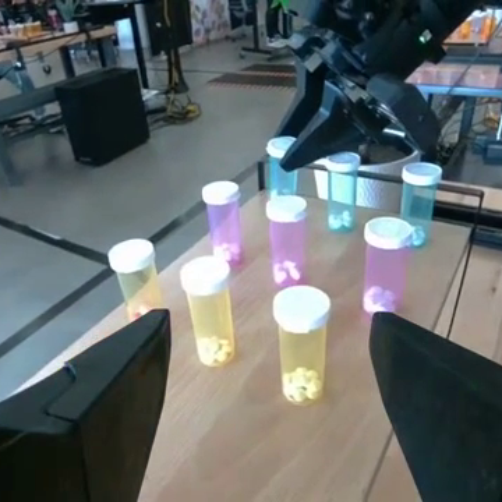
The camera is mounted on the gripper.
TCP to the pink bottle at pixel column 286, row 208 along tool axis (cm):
19.6
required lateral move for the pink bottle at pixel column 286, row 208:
right
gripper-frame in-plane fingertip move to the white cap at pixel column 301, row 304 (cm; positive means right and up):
[2.0, -4.0]
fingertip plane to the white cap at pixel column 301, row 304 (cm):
9.8
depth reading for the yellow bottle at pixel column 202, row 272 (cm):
24.3
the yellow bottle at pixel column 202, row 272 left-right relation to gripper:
left
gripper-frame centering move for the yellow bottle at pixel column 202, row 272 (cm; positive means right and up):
[-3.0, -3.7]
